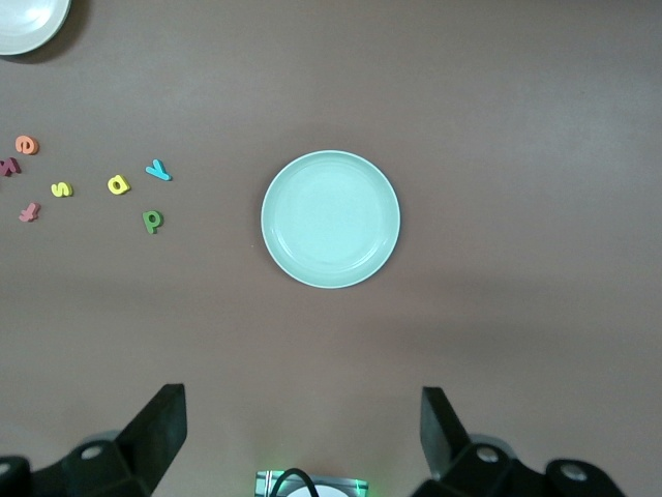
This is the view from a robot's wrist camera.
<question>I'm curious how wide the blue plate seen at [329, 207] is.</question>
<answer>Somewhere near 198 millimetres.</answer>
